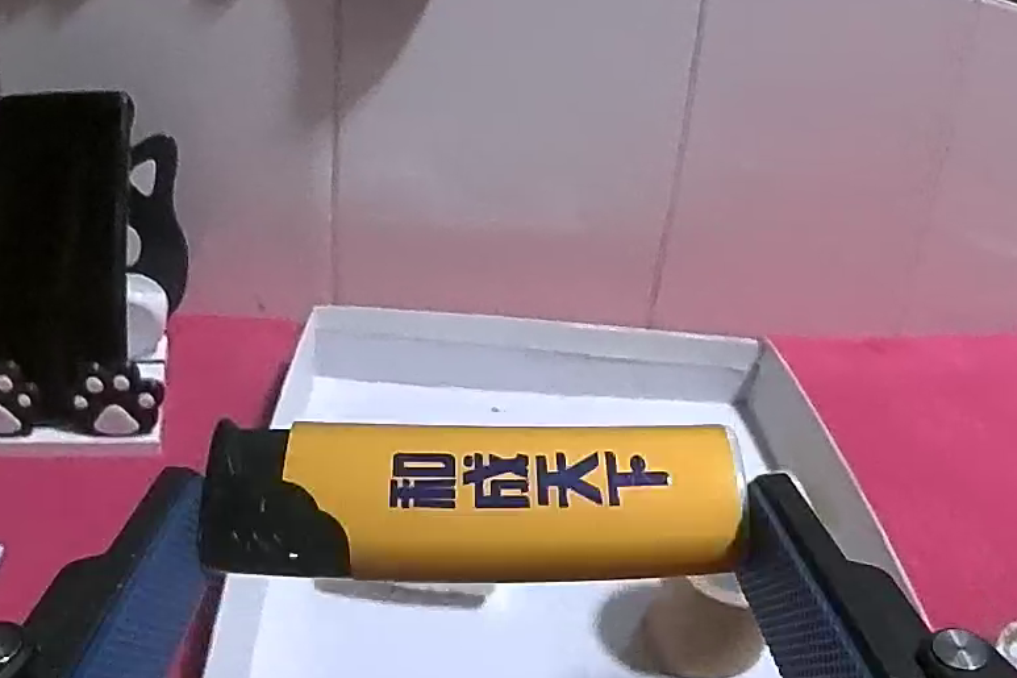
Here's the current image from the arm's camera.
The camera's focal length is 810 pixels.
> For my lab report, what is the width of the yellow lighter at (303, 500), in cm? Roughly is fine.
2 centimeters
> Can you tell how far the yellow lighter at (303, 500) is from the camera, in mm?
106 millimeters
